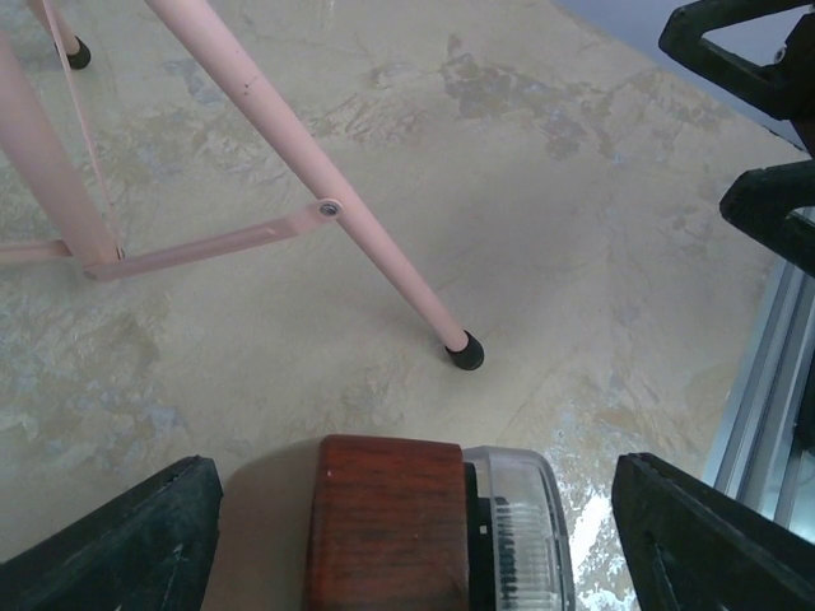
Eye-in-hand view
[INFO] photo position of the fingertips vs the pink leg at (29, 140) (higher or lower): lower
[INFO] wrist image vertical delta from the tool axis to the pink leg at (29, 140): up by 5 centimetres
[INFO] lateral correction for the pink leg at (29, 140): left
